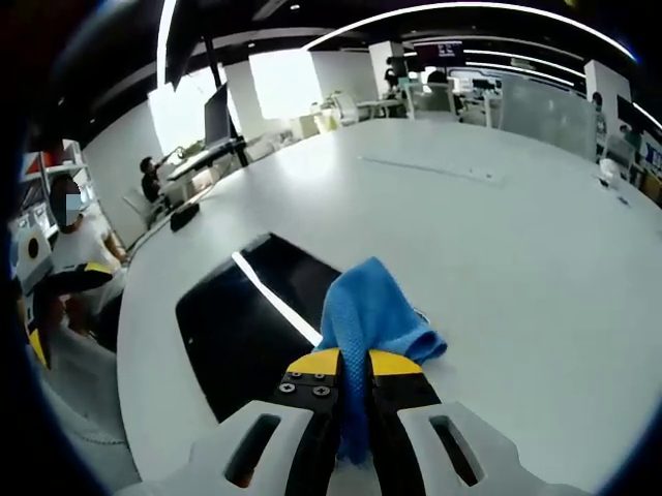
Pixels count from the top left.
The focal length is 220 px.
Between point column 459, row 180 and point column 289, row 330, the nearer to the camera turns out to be point column 289, row 330.
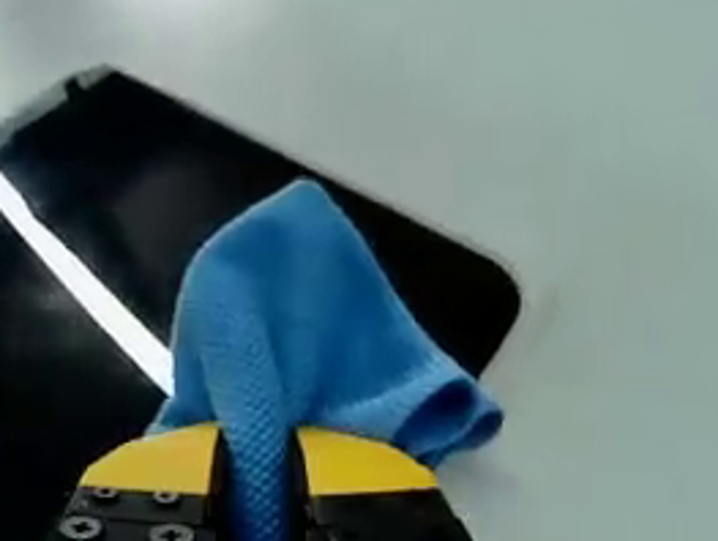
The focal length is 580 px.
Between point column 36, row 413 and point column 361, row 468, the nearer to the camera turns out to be point column 361, row 468.
